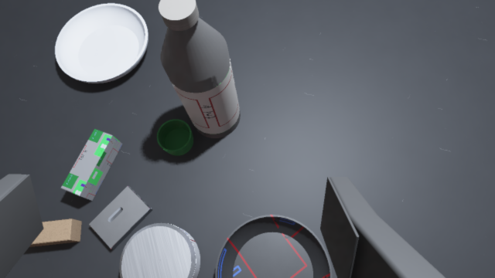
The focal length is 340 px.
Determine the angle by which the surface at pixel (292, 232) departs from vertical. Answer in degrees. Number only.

32

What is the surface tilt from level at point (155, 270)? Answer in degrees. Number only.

0

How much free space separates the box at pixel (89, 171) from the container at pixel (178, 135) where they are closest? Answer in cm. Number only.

5

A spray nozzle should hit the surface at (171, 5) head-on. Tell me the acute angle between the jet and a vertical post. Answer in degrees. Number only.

0

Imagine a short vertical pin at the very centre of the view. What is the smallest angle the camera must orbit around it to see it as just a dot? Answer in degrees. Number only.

21

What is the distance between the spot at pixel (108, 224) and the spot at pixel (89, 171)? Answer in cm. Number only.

7

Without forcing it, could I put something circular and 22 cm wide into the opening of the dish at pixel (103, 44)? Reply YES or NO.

NO.

